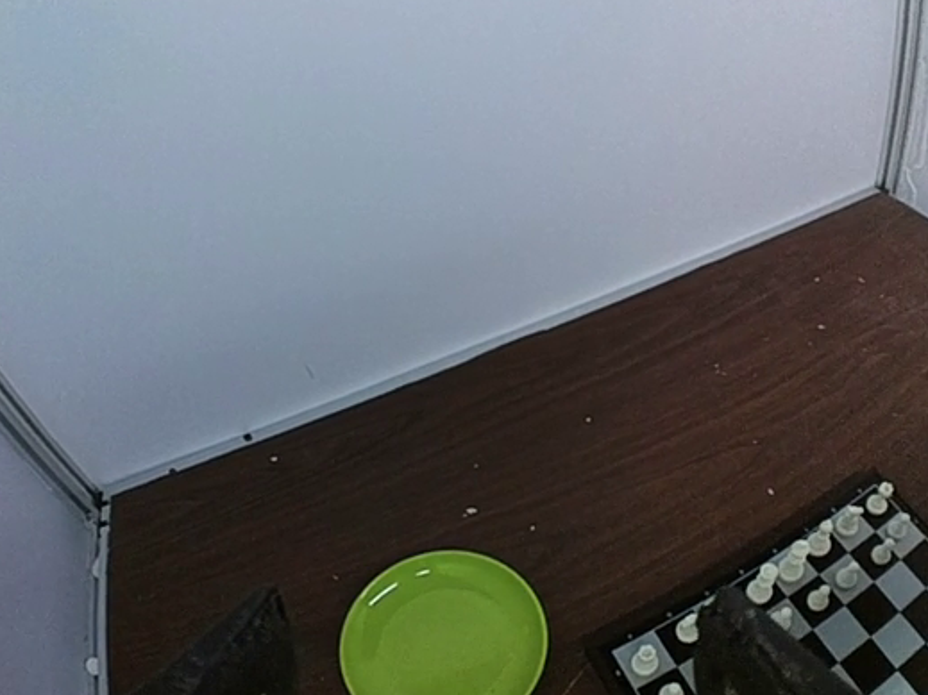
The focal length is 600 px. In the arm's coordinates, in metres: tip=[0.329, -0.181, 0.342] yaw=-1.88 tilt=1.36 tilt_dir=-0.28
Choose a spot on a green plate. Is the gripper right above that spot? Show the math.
Green plate: at (444, 642)
Where the gripper would land: below the image
Error right in the image: about -0.087 m
Error up in the image: about 0.131 m
Image right, in the arm's axes = (cos(yaw), sin(yaw)) = (cos(-1.88), sin(-1.88)) = (-0.304, -0.953)
Image up, in the arm's axes = (-sin(yaw), cos(yaw)) = (0.953, -0.304)
Move = error right * image right + error up * image up = -0.087 * (-0.304, -0.953) + 0.131 * (0.953, -0.304) = (0.151, 0.043) m
Goal = tip + move = (0.329, -0.181) + (0.151, 0.043) = (0.480, -0.138) m
Distance to move = sqrt(0.151^2 + 0.043^2) = 0.157 m
Lined up (within 0.02 m)? 0.157 >= 0.02, so no
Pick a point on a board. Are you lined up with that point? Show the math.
Board: at (925, 642)
Where the gripper would land: below the image
Error right in the image: about 0.256 m
Error up in the image: about 0.064 m
Image right, in the arm's axes = (cos(yaw), sin(yaw)) = (cos(-1.88), sin(-1.88)) = (-0.304, -0.953)
Image up, in the arm's axes = (-sin(yaw), cos(yaw)) = (0.953, -0.304)
Move = error right * image right + error up * image up = 0.256 * (-0.304, -0.953) + 0.064 * (0.953, -0.304) = (-0.017, -0.263) m
Goal = tip + move = (0.329, -0.181) + (-0.017, -0.263) = (0.312, -0.444) m
Distance to move = sqrt((-0.017)^2 + (-0.263)^2) = 0.264 m
Lined up (within 0.02 m)? 0.264 >= 0.02, so no
